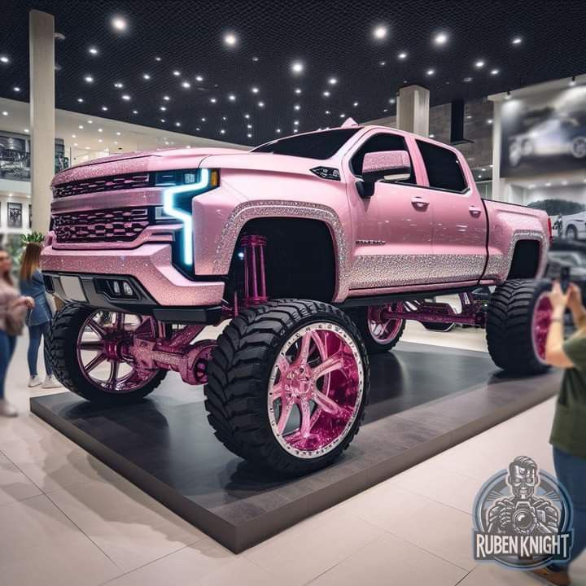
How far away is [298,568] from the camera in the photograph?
2.08 m

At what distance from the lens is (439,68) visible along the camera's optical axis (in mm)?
2035

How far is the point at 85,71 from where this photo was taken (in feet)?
38.2

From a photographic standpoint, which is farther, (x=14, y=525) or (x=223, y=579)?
(x=14, y=525)

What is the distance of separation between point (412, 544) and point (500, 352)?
2.25 metres

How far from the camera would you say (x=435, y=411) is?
12.0 ft

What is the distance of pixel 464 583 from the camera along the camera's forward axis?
1.84 m

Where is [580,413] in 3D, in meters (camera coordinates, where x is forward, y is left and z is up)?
(0.76, -0.43, -0.18)

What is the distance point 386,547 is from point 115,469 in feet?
5.49

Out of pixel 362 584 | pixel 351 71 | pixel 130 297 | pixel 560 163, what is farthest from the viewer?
pixel 351 71

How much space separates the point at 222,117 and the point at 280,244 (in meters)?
13.2

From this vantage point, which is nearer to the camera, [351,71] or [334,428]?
[334,428]

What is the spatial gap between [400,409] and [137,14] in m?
8.07

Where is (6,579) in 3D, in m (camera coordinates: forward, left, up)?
(1.98, 1.11, -1.10)

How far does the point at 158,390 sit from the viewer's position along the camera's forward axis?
4406 millimetres

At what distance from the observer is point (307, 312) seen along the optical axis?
2.61 m

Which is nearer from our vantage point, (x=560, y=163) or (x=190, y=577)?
(x=560, y=163)

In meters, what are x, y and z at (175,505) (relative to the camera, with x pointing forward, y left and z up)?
(2.53, 0.58, -1.04)

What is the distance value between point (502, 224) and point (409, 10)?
1.80 m

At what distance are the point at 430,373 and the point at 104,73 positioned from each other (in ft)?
35.0

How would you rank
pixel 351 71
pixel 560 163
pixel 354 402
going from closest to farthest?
pixel 560 163 → pixel 354 402 → pixel 351 71

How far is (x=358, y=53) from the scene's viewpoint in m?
9.78

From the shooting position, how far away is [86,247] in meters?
2.42
